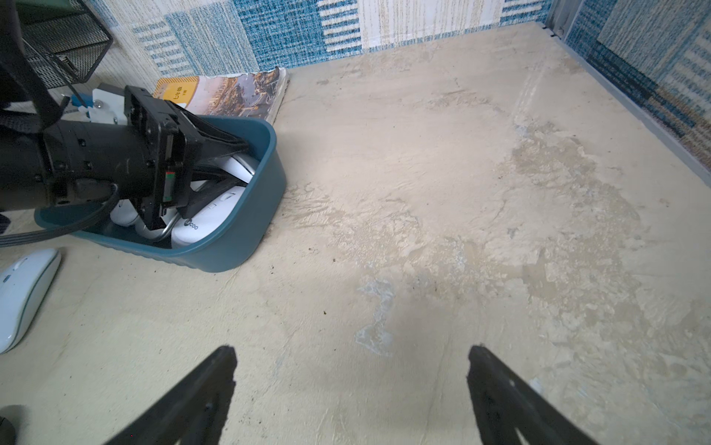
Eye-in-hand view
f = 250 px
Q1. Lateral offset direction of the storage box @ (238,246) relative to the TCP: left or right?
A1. Easy: left.

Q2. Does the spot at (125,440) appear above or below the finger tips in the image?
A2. The spot at (125,440) appears below the finger tips in the image.

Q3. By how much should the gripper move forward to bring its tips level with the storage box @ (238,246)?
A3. Approx. 14.2 cm.

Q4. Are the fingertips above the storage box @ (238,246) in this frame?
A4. No.

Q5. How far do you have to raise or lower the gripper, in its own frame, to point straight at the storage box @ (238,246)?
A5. Move 4.1 cm down.

